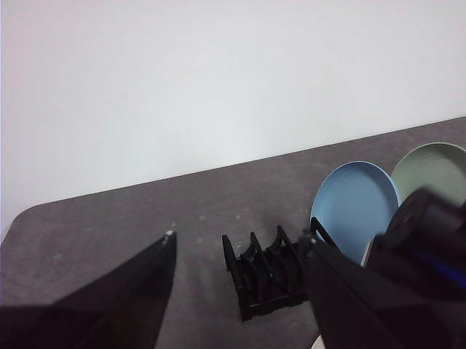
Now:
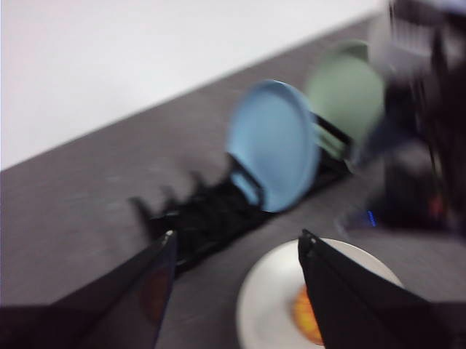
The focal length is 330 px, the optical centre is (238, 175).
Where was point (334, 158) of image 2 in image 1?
hidden
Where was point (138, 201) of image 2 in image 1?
[223, 240]
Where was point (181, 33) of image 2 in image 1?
[284, 110]
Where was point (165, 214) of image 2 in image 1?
[242, 257]
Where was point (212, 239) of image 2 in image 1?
[285, 292]
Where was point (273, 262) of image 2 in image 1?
hidden
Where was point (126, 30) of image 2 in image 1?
[242, 100]
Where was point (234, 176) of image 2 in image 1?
hidden
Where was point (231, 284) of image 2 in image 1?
[296, 339]
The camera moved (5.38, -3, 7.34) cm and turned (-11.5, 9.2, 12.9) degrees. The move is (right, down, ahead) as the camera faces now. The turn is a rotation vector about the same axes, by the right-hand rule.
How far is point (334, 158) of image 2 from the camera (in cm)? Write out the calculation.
In image 1: hidden, so can't triangulate
Depth ≈ 56.9 cm
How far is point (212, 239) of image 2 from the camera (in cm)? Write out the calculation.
In image 1: (285, 292)
Lens distortion: small
With the camera's turn undone = (285, 292) rotated by (11.5, -9.2, -12.9) degrees = (247, 214)
Disparity in x = 247 - 212 = 35 px
Pixels from centre = 247 - 238 = 9 px
Depth = (focal length × move right - pixels from centre × move ahead) / disparity = (330 × 5.38 - 9 × 7.34) / 35 = (1775.4 - 66.06) / 35 = 1709.34 / 35 = 48.8 cm
